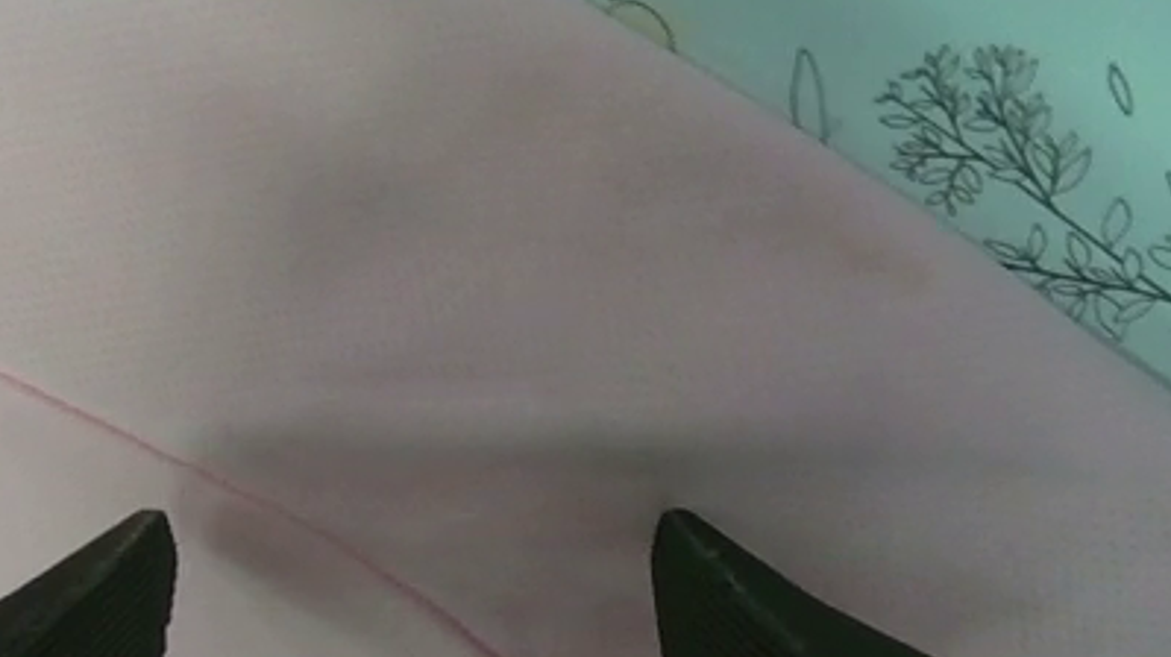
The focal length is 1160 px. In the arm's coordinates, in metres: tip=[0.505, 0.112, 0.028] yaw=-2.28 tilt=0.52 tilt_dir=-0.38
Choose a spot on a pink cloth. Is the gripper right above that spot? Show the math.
Pink cloth: at (30, 151)
Where the gripper would land: (427, 490)
Offset right in the picture ~ -0.054 m
Offset up in the picture ~ 0.046 m
Picture right, in the arm's axes = (cos(yaw), sin(yaw)) = (cos(-2.28), sin(-2.28)) = (-0.651, -0.759)
Picture up, in the arm's axes = (-sin(yaw), cos(yaw)) = (0.759, -0.651)
Move = offset right * picture right + offset up * picture up = -0.054 * (-0.651, -0.759) + 0.046 * (0.759, -0.651) = (0.070, 0.011) m
Target = tip + move = (0.505, 0.112) + (0.070, 0.011) = (0.575, 0.123) m
Distance to move = sqrt(0.070**2 + 0.011**2) = 0.071 m
Lined up (within 0.02 m)? 0.071 >= 0.02, so no
